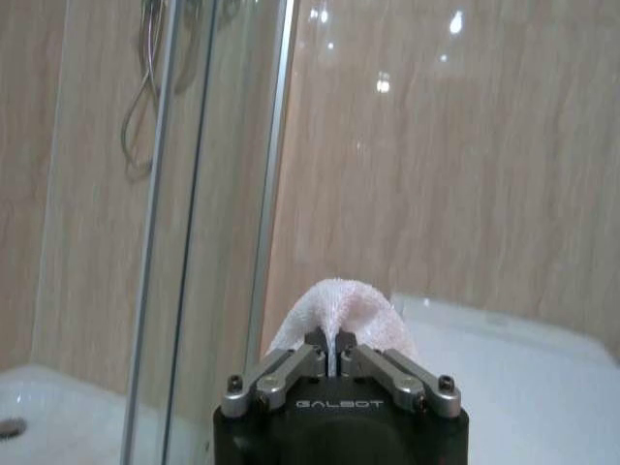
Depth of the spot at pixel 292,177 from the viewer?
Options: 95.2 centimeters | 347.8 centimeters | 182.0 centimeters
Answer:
95.2 centimeters
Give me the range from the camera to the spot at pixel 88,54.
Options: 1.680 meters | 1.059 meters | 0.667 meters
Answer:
1.059 meters
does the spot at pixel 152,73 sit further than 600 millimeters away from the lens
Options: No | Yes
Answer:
Yes
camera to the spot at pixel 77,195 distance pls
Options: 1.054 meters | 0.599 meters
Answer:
1.054 meters
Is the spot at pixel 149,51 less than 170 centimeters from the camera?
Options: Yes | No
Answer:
Yes
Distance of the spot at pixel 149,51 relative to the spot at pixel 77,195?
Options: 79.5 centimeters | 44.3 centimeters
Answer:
44.3 centimeters
